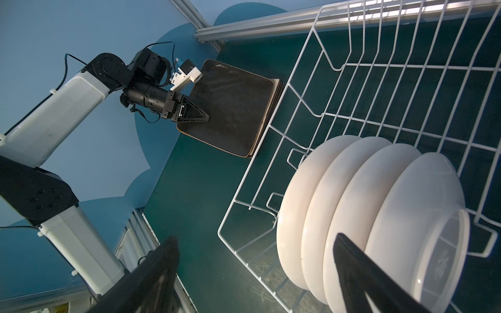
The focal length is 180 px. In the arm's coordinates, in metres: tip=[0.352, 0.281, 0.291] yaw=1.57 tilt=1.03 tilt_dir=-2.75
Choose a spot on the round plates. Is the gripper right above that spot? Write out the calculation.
Round plates: pixel (342, 204)
Going straight down, the gripper lands at: (305, 238)
Error right in the picture ≈ 0.038 m
Error up in the picture ≈ 0.026 m
Picture right, in the arm's axes = (cos(yaw), sin(yaw)) = (cos(1.57), sin(1.57)) = (0.001, 1.000)
Picture up, in the arm's axes = (-sin(yaw), cos(yaw)) = (-1.000, 0.001)
Move = error right × picture right + error up × picture up = 0.038 × (0.001, 1.000) + 0.026 × (-1.000, 0.001) = (-0.026, 0.038) m
Goal = tip + move = (0.352, 0.281) + (-0.026, 0.038) = (0.326, 0.319) m
Distance to move = √((-0.026)² + 0.038²) = 0.046 m
Lined up (within 0.02 m)? 0.046 ≥ 0.02, so no
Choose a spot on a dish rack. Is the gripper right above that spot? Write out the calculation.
Dish rack: pixel (380, 64)
Going straight down, the gripper lands at: (305, 238)
Error right in the picture ≈ 0.136 m
Error up in the picture ≈ 0.270 m
Picture right, in the arm's axes = (cos(yaw), sin(yaw)) = (cos(1.57), sin(1.57)) = (0.001, 1.000)
Picture up, in the arm's axes = (-sin(yaw), cos(yaw)) = (-1.000, 0.001)
Move = error right × picture right + error up × picture up = 0.136 × (0.001, 1.000) + 0.270 × (-1.000, 0.001) = (-0.270, 0.136) m
Goal = tip + move = (0.352, 0.281) + (-0.270, 0.136) = (0.082, 0.417) m
Distance to move = √((-0.270)² + 0.136²) = 0.302 m
Lined up (within 0.02 m)? 0.302 ≥ 0.02, so no
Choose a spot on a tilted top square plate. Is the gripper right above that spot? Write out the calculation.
Tilted top square plate: pixel (233, 108)
Going straight down, the gripper lands at: (305, 238)
Error right in the picture ≈ -0.178 m
Error up in the picture ≈ 0.273 m
Picture right, in the arm's axes = (cos(yaw), sin(yaw)) = (cos(1.57), sin(1.57)) = (0.001, 1.000)
Picture up, in the arm's axes = (-sin(yaw), cos(yaw)) = (-1.000, 0.001)
Move = error right × picture right + error up × picture up = -0.178 × (0.001, 1.000) + 0.273 × (-1.000, 0.001) = (-0.273, -0.178) m
Goal = tip + move = (0.352, 0.281) + (-0.273, -0.178) = (0.079, 0.103) m
Distance to move = √((-0.273)² + (-0.178)²) = 0.326 m
Lined up (within 0.02 m)? 0.326 ≥ 0.02, so no
